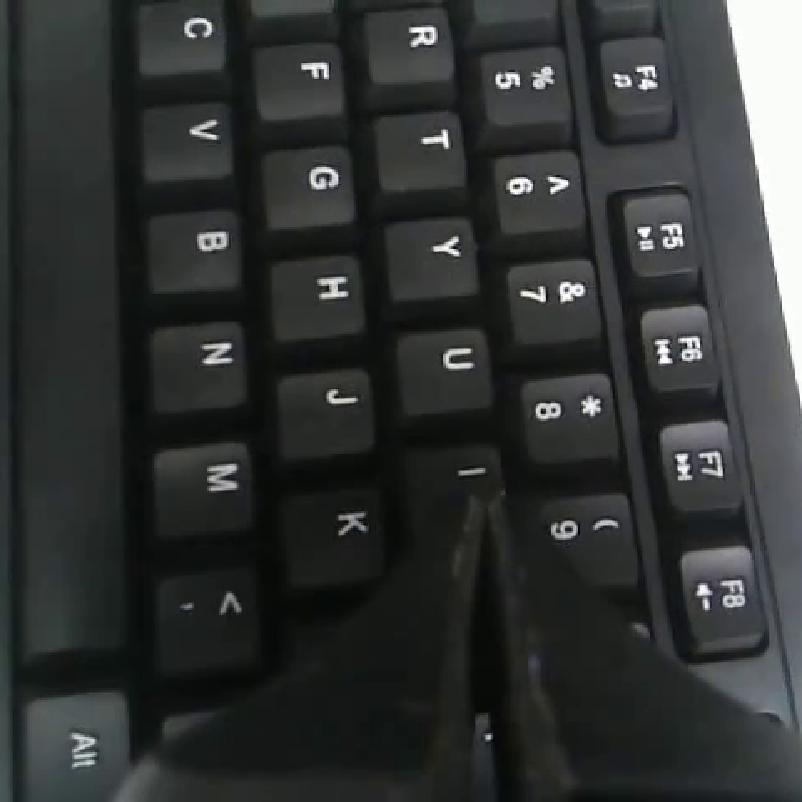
(1) Is the gripper going to be short of the keyboard at 324,286 even after moving 1 cm in the direction it points? (Y/N)
Solution: Y
(2) Find how much the keyboard at 324,286 is above or below the end effector axis, per the wrist camera.
Solution: 3.9 cm up
(3) The keyboard at 324,286, left of the hand or right of it?
Solution: left
